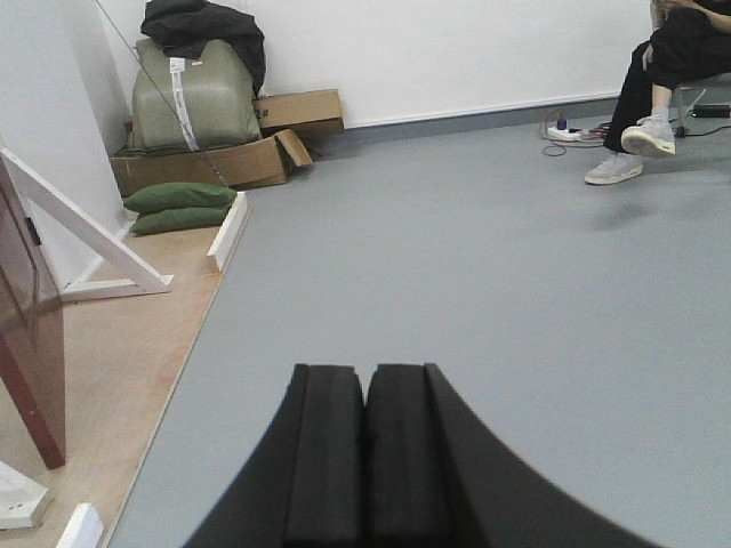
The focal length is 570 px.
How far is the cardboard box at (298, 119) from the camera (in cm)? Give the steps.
Physical size ≈ 21.7 cm
Edge pixels: (296, 94), (300, 134)
Size in pixels = √((300 - 296)² + (134 - 94)²) = 40 px
Depth = focal length × physical size / size in pixels = 570 × 21.7 / 40 = 309.2 cm
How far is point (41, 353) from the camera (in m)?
1.47
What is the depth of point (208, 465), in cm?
130.9
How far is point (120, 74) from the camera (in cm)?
326.2
